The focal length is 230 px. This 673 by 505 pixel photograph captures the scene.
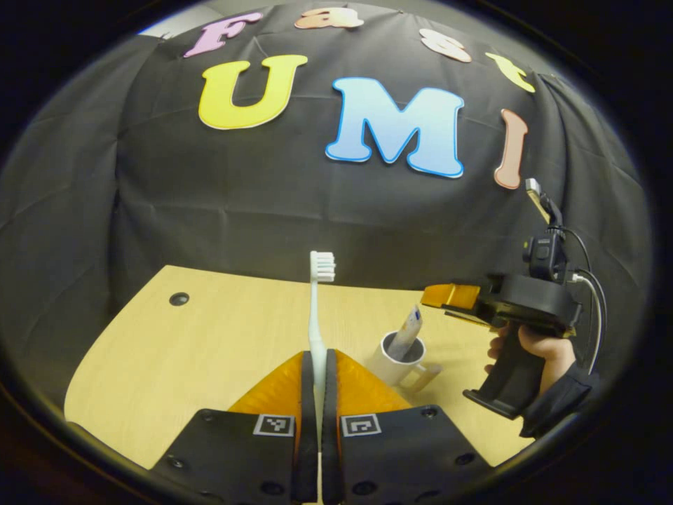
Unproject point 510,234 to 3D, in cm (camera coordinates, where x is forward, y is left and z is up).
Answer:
(68.4, -68.0, 8.6)

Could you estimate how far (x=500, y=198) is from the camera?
626 millimetres

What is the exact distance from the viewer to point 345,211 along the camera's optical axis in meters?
0.642

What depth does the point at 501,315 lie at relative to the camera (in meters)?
0.180

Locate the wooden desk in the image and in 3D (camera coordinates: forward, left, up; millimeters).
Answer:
(199, 350), at (369, 286, -234)

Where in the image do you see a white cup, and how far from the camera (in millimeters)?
[397, 367], 310 millimeters

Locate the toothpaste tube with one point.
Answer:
(409, 327)

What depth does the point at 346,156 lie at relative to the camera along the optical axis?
0.569m

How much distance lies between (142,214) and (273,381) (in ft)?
2.835

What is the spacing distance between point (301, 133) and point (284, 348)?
61.4cm

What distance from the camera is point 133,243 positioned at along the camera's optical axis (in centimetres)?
61.9

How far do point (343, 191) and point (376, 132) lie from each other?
0.720 feet

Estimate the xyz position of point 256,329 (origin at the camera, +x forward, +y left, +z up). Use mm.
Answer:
(469, 184, -202)

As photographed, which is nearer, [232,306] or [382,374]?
[382,374]

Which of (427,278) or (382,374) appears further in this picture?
(427,278)

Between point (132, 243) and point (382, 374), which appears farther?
point (132, 243)

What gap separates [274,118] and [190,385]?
747mm

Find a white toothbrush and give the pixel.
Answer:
[317, 345]

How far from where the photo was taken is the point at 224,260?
2.276 ft

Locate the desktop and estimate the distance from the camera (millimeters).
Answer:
[179, 299], 502 millimeters

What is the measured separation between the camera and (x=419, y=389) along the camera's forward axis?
1.113 feet

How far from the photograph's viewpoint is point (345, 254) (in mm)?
703
